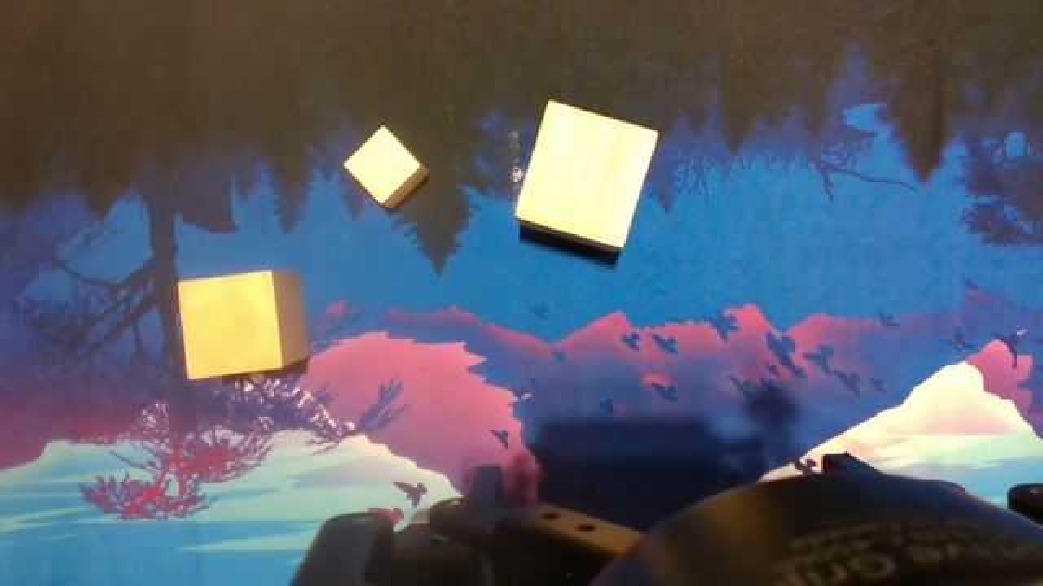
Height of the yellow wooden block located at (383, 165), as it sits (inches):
1.3
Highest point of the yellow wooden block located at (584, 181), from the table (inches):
2.4
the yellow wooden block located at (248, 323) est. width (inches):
2.5
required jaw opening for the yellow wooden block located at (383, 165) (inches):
1.3
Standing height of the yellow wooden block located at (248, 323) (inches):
1.9
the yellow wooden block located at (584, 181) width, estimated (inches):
2.2
